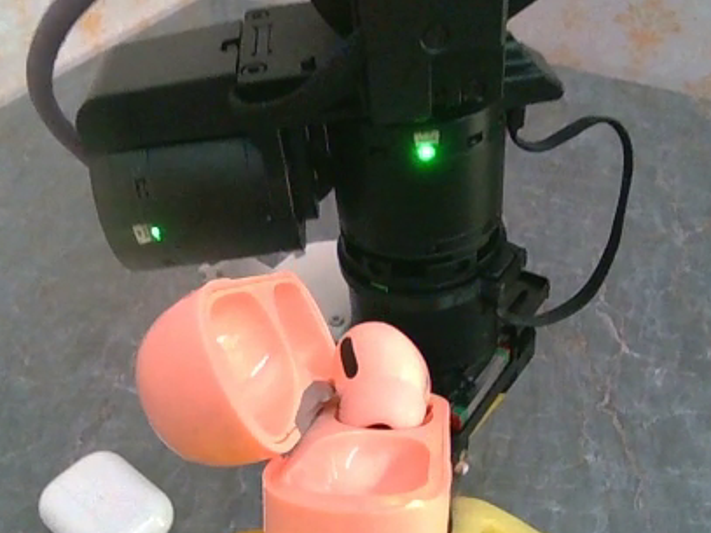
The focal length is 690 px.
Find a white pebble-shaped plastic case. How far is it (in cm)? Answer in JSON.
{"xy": [102, 507], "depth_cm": 30.9}
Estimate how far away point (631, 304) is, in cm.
42.2
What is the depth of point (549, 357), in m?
0.393
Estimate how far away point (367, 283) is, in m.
0.236
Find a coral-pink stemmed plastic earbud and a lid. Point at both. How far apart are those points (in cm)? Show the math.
Coral-pink stemmed plastic earbud: at (381, 376), depth: about 10.3 cm
Lid: at (200, 348), depth: about 7.1 cm
Gap across the image: about 2.2 cm
Depth gap = 10.3 - 7.1 = 3.2 cm
Total distance = sqrt(gap across the image^2 + depth gap^2) = sqrt(2.2^2 + 3.2^2) = 3.9 cm
